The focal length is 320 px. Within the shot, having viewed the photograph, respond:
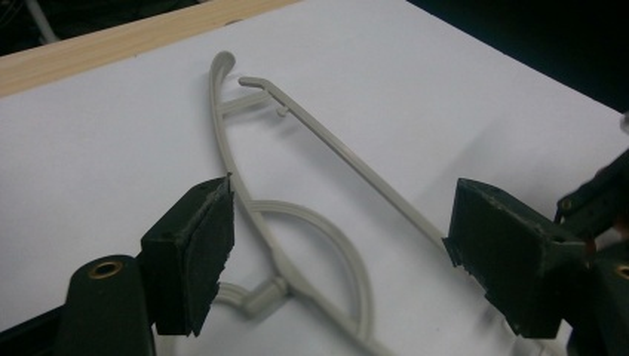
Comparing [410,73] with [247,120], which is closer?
[247,120]

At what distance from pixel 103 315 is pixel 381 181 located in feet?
0.82

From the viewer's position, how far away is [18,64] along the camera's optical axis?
0.34 m

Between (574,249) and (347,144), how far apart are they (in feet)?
0.80

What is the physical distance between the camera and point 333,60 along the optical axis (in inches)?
15.18

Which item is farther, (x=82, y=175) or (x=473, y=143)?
(x=473, y=143)

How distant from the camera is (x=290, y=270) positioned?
0.22 m

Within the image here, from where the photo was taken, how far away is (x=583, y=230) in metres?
0.20

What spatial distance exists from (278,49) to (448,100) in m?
0.21

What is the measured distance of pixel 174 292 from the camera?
68 mm

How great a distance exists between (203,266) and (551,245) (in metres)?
0.08

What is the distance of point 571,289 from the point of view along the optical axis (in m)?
0.07

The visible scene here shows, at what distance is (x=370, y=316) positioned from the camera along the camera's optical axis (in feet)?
0.70

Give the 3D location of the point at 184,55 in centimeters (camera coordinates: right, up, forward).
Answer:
(-14.2, 13.5, 35.1)

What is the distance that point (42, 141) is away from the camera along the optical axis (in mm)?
259

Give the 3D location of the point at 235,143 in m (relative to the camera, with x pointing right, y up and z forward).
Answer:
(-0.071, 0.031, 0.286)

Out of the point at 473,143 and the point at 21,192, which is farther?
the point at 473,143

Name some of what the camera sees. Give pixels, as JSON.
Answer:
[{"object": "hanger", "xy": [333, 144]}]
